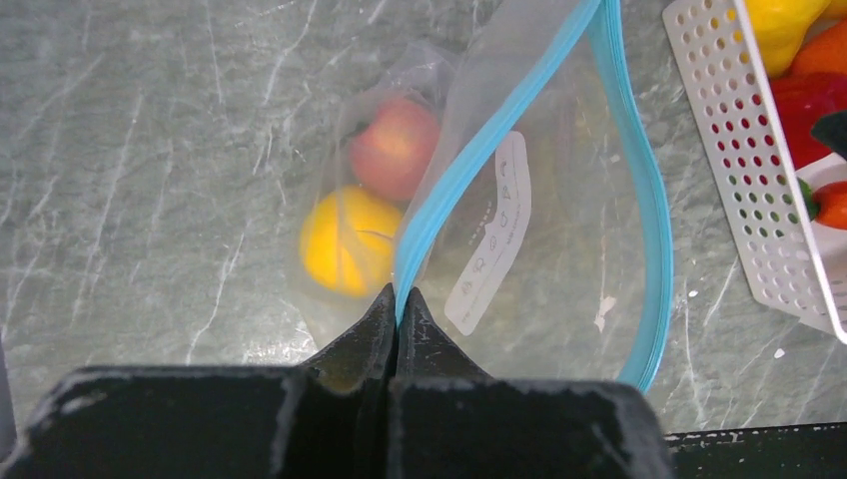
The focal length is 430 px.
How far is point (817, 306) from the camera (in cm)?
31.5
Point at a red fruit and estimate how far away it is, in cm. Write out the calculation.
Position in the image: (830, 195)
Endpoints: (829, 184), (829, 226)
Size in pixels = 226 − 184 = 42 px
Real size ≈ 3.4 cm
Distance from the camera = focal length × real size ÷ size in pixels = 430 × 3.4 ÷ 42 = 34.8 cm
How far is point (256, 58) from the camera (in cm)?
33.3
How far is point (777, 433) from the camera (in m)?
0.406
